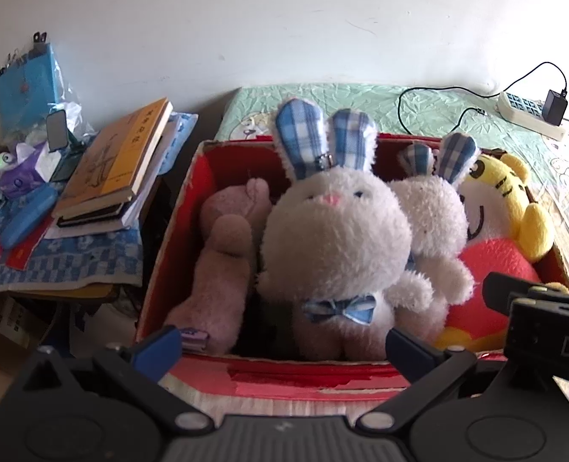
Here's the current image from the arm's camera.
Let me know whether the spot at 37,102 is farther from the camera than 8 inches. Reply YES or NO.
YES.
Tell me how far it is between the spot at 37,102 and the spot at 521,92. No need to be exact. Don't use digits.
Forty-four inches.
How far are the spot at 116,16 and the spot at 490,246 from each other? No need to be exact. Don't use digits.
Twenty-eight inches.
From where this photo was taken, how far away is the spot at 116,16? No need to be exact. Don't use digits.
Eighteen inches.
Who's farther from the camera here, the spot at 521,92 or the spot at 490,246?
The spot at 521,92.
What's the depth to the spot at 88,61? No need to be exact. Don't use digits.
Twenty-one inches.
Distance of the spot at 208,33 from the lens? No need to be exact. Don't use digits.
Twenty-one inches.
Report the depth value at the spot at 134,25. No need to be exact. Don't use digits.
Nineteen inches.
